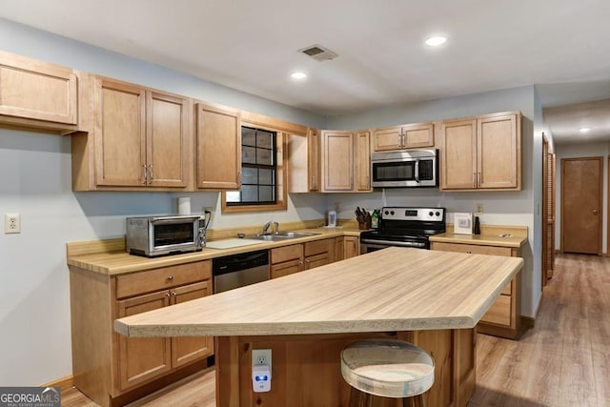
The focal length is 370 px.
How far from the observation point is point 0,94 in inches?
79.7

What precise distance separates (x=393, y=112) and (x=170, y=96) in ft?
8.96

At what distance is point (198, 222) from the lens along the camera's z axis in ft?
9.45

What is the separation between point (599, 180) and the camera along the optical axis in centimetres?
743

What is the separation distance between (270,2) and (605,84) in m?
3.44

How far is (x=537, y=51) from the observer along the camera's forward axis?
280 centimetres

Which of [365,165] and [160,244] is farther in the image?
[365,165]

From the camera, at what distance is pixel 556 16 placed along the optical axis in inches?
88.7

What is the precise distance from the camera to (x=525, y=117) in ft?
12.1

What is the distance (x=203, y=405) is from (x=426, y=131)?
328cm

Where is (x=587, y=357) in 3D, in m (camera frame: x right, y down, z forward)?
(2.27, 1.24, 2.98)

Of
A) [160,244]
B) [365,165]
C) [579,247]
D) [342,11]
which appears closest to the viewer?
[342,11]

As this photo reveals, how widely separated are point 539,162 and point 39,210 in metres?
4.72

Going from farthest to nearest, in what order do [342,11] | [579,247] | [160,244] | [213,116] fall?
[579,247] > [213,116] > [160,244] > [342,11]

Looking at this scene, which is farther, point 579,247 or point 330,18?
point 579,247

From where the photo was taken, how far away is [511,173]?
352cm

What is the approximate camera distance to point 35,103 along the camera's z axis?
2.16m

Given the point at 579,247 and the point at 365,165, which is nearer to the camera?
the point at 365,165

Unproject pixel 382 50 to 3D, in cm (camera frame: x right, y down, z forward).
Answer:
(58, -115, 279)

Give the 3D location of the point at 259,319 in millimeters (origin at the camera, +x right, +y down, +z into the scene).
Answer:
(-147, 378, 1204)

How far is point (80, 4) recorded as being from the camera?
2086 mm

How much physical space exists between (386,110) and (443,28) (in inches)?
86.3

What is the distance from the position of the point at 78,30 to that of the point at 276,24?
4.27 ft
